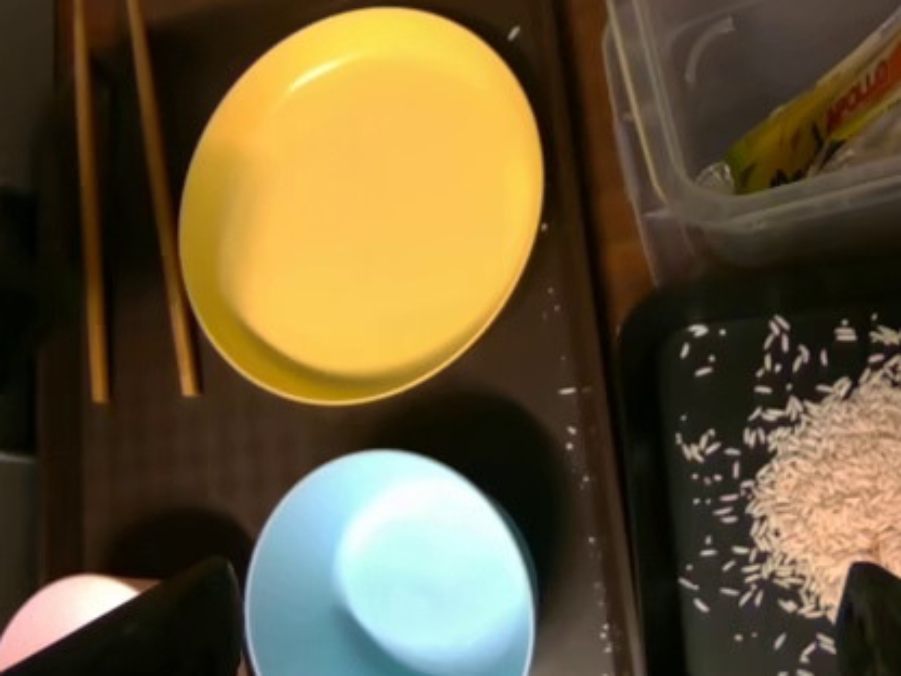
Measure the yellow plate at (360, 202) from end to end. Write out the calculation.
Actual span ~ 18.6 cm
Opposite edges: (269, 389), (451, 25)
Span in pixels = sqrt((451 - 269)**2 + (389 - 25)**2) = 407 px
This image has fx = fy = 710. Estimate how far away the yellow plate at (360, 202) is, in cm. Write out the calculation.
Distance = focal length * actual span / span in pixels = 710 * 18.6 / 407 = 32.4 cm
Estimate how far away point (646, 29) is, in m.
0.20
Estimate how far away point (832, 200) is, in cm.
19.1
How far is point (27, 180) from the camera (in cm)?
38.3
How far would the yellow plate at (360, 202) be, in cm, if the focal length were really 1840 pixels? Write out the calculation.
Distance = focal length * actual span / span in pixels = 1840 * 18.6 / 407 = 84.1 cm
